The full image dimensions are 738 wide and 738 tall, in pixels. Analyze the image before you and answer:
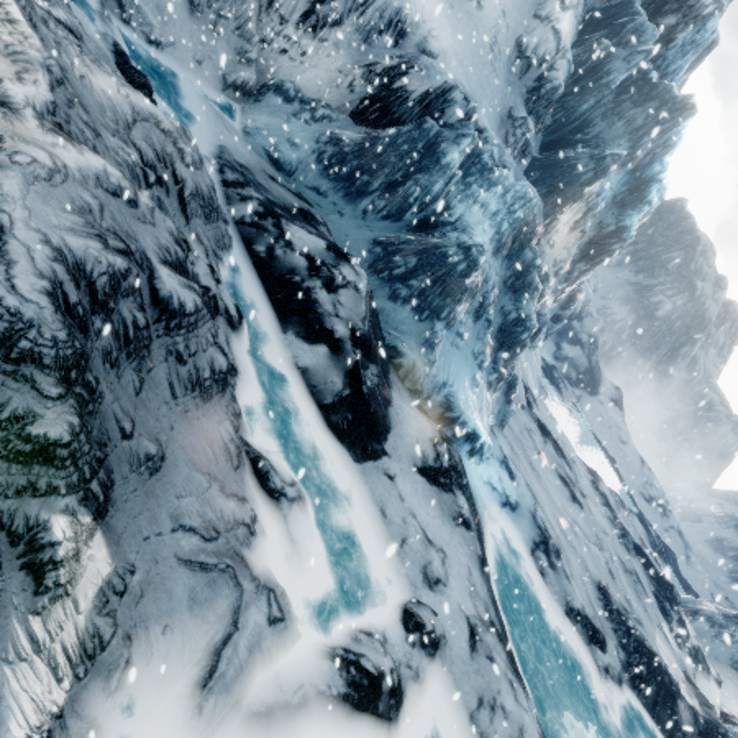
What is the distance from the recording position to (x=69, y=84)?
6682 millimetres

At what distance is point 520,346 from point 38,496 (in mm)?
17044

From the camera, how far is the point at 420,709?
24.0 ft

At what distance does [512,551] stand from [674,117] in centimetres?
2783

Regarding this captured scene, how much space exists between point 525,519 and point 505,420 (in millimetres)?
4360

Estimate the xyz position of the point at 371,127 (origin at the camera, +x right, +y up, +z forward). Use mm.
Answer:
(2, 7153, 16842)

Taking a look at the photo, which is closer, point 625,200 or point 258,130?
point 258,130

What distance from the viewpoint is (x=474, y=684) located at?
8.44 metres

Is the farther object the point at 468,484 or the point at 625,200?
the point at 625,200

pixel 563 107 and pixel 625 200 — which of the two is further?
pixel 625 200

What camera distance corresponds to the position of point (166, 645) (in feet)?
15.0

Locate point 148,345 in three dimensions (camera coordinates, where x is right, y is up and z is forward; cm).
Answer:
(-237, 23, 554)

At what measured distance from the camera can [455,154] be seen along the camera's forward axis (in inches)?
652

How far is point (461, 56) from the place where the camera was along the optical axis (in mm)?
23070

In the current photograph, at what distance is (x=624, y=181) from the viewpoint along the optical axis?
33.1 meters

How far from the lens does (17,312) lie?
144 inches

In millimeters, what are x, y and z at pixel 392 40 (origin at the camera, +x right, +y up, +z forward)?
(702, 10795, 19026)

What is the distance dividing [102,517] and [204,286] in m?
4.26

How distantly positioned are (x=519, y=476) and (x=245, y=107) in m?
14.2

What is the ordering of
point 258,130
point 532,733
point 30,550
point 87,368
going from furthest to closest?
1. point 258,130
2. point 532,733
3. point 87,368
4. point 30,550

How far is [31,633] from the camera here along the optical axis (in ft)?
11.4

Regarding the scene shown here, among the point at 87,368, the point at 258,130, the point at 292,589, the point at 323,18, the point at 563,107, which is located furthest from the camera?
the point at 563,107

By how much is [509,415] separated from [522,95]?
652 inches
